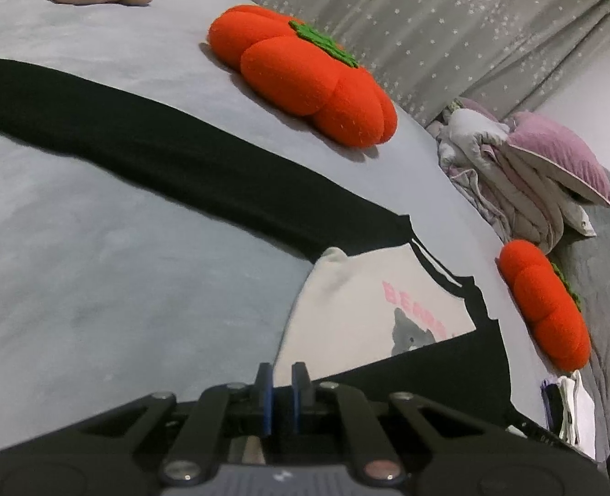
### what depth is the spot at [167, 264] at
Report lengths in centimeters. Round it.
I'd estimate 20 centimetres.

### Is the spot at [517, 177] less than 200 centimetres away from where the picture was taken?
yes

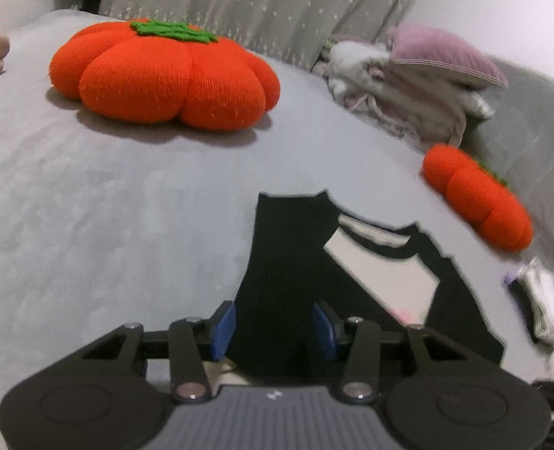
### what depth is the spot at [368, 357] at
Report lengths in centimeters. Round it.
I'd estimate 7 centimetres.

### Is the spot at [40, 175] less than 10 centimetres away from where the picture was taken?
no

